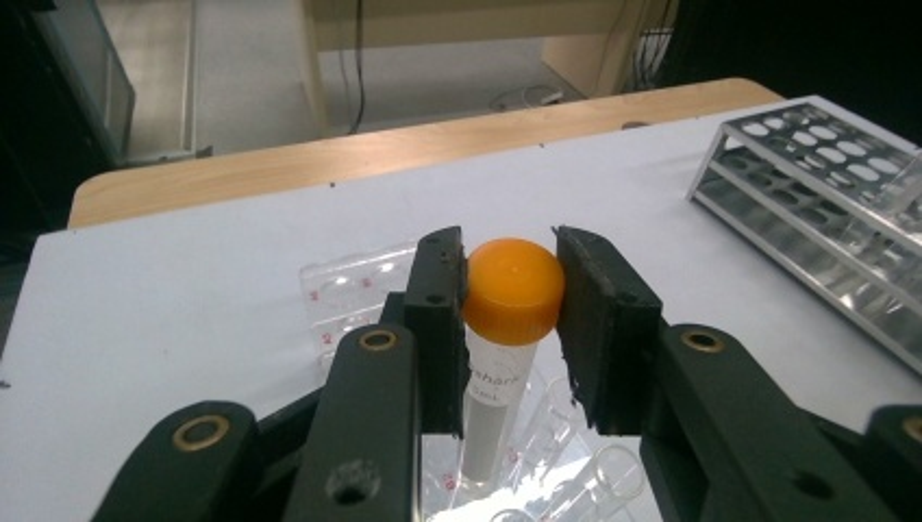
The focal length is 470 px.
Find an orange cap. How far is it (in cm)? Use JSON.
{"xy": [514, 268], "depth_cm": 10.1}
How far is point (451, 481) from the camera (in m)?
0.161
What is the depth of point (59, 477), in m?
0.217
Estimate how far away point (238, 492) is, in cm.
5.4
